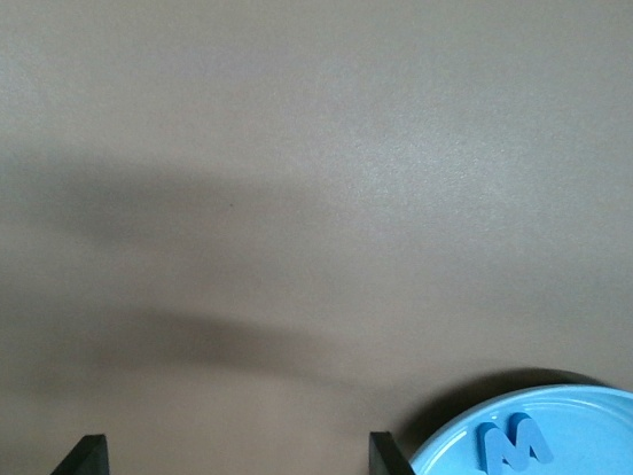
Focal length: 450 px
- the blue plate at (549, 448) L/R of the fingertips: right
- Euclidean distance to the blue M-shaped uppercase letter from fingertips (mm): 182
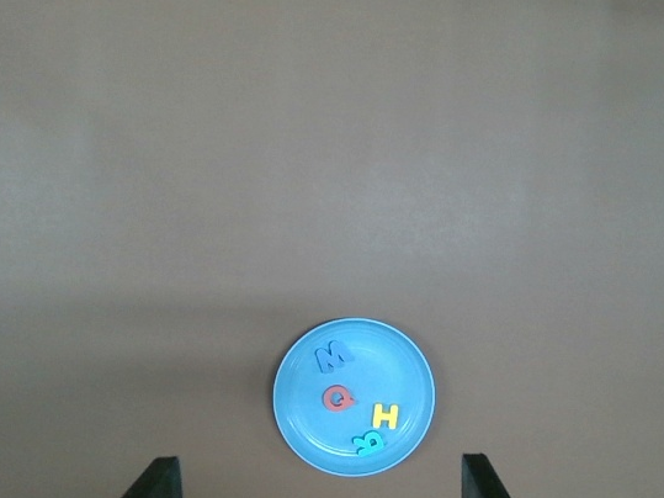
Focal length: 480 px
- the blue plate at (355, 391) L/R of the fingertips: right
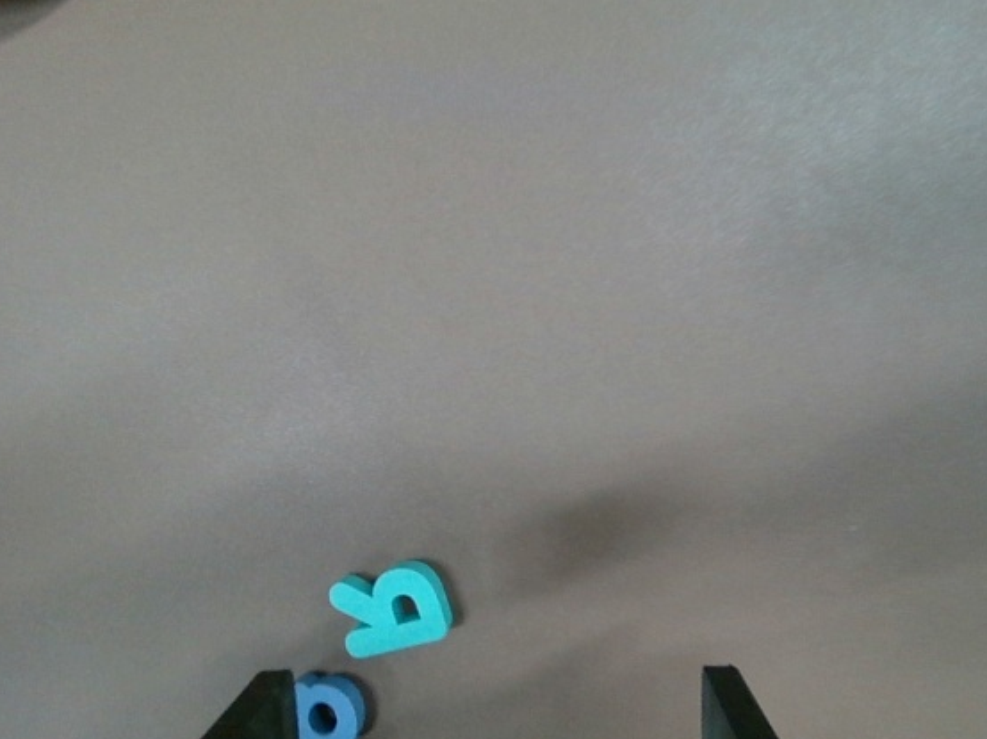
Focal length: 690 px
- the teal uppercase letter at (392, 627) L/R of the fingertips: left
